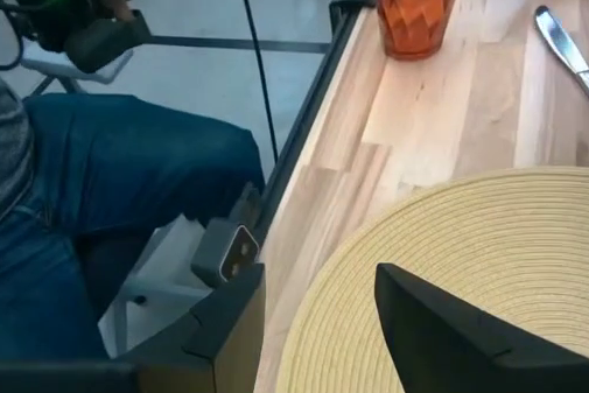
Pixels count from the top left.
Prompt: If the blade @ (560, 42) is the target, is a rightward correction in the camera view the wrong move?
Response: no

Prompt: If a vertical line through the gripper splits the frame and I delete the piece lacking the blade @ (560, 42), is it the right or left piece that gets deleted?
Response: left

